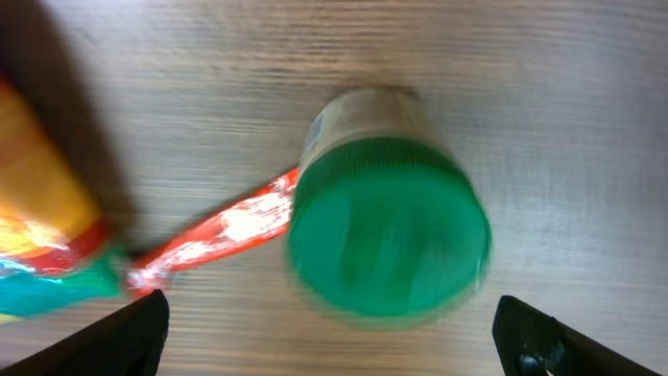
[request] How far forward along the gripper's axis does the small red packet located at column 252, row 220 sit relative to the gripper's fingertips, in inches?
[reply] 4.2
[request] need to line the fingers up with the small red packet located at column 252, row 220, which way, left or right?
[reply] left
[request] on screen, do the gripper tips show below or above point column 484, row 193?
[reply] below
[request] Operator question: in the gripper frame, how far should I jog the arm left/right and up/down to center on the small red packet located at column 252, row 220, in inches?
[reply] left: 1.9, down: 1.3
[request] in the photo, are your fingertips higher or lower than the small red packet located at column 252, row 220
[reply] lower
